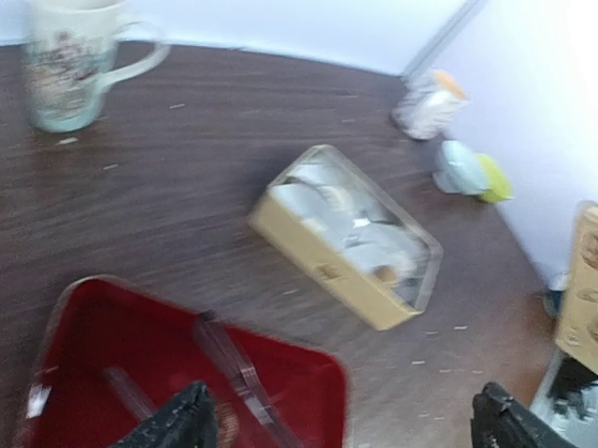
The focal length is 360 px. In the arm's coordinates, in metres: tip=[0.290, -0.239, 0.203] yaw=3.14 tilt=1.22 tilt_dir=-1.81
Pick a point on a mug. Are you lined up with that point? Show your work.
Mug: at (78, 11)
Spot straight below the gripper: (202, 439)
Offset right in the image ≈ -0.202 m
Offset up in the image ≈ 0.214 m
Image right, in the arm's axes = (cos(yaw), sin(yaw)) = (cos(3.14), sin(3.14)) = (-1.000, 0.002)
Image up, in the arm's axes = (-sin(yaw), cos(yaw)) = (-0.002, -1.000)
Move = offset right × image right + offset up × image up = -0.202 × (-1.000, 0.002) + 0.214 × (-0.002, -1.000) = (0.202, -0.214) m
New position = tip + move = (0.290, -0.239) + (0.202, -0.214) = (0.492, -0.453) m
Distance to move = √(0.202² + (-0.214)²) = 0.294 m
Lined up (within 0.02 m)? 0.294 ≥ 0.02, so no
